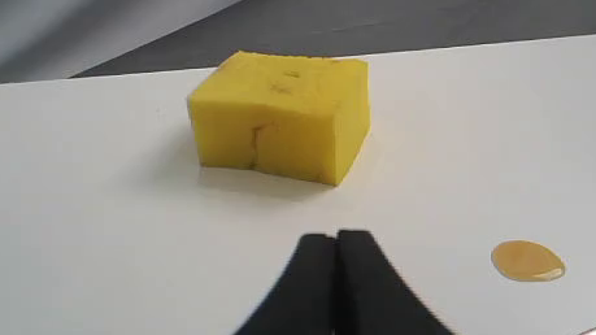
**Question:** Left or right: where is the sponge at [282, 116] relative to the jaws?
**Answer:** left

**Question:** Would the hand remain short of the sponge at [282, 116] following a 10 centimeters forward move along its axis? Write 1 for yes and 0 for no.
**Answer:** 1

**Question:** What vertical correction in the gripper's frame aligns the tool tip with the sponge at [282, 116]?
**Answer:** 8.0 centimeters down

